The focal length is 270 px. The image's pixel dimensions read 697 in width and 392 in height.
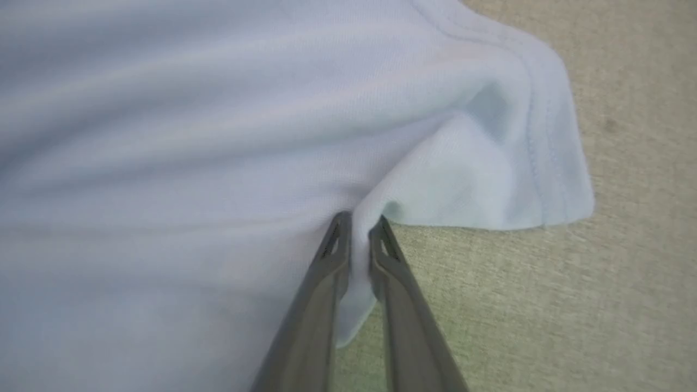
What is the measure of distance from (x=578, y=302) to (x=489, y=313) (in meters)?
0.038

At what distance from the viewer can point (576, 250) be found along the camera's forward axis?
0.359ft

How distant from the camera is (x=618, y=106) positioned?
4.63 inches

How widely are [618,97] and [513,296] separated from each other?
0.345ft

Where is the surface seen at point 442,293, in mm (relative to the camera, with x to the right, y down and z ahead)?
(37, 39, 105)

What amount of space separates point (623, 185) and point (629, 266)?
35 mm

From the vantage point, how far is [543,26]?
0.120m

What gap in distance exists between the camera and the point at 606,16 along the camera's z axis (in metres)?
0.125

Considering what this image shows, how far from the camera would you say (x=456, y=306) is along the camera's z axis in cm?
10.5

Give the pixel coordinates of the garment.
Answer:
(217,135)

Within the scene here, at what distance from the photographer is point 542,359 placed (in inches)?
4.07

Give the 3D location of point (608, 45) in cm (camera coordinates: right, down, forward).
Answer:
(12.6, -7.2, 12.2)

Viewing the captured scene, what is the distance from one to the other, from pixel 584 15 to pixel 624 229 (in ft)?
0.340

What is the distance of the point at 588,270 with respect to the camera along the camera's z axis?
10.8 cm

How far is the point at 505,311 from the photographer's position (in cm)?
10.6
